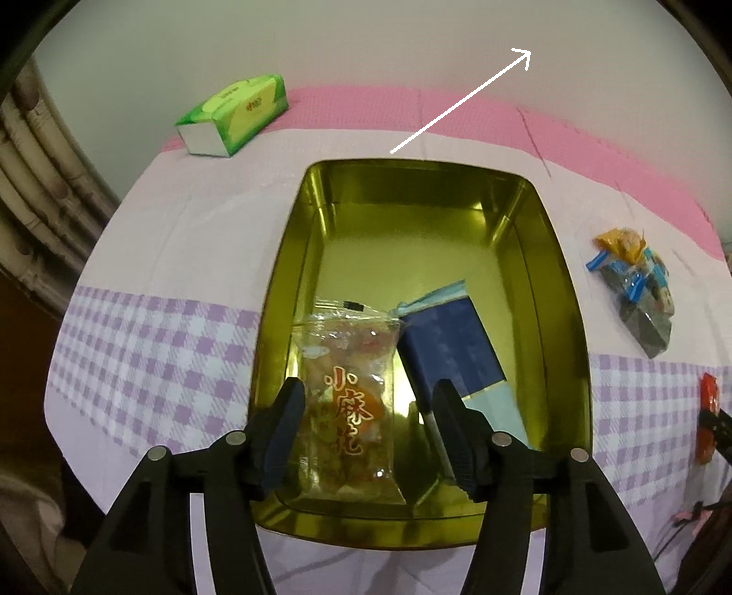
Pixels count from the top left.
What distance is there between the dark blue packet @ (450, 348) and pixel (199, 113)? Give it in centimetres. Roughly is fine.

approx 37 centimetres

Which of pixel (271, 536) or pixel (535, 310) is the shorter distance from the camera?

Going with pixel (271, 536).

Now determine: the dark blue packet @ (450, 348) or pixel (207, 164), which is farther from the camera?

Pixel (207, 164) is deeper.

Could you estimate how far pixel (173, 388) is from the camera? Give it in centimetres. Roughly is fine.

I'd estimate 16 centimetres.

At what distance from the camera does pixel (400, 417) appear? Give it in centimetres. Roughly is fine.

Its depth is about 15 centimetres.

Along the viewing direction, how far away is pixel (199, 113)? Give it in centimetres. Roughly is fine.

I'd estimate 24 centimetres.

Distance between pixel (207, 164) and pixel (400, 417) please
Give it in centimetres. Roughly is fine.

Close to 35 centimetres.

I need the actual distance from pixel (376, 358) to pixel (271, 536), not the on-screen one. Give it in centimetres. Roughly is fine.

I'd say 13 centimetres.

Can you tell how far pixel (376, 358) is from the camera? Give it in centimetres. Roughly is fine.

Close to 13 centimetres.

